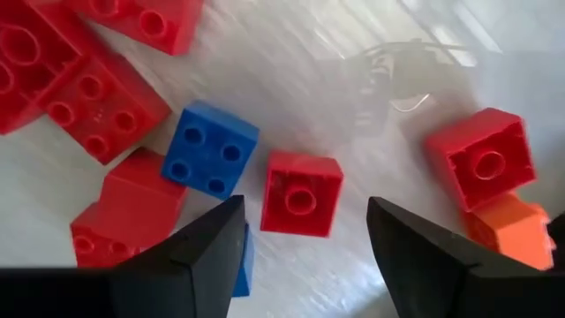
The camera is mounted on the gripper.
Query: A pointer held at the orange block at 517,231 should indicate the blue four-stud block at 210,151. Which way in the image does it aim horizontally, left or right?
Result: left
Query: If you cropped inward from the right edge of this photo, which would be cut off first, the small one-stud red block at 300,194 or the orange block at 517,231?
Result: the orange block
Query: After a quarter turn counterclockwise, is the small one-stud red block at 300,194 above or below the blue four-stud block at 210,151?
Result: above
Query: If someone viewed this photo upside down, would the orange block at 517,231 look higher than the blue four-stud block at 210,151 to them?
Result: yes
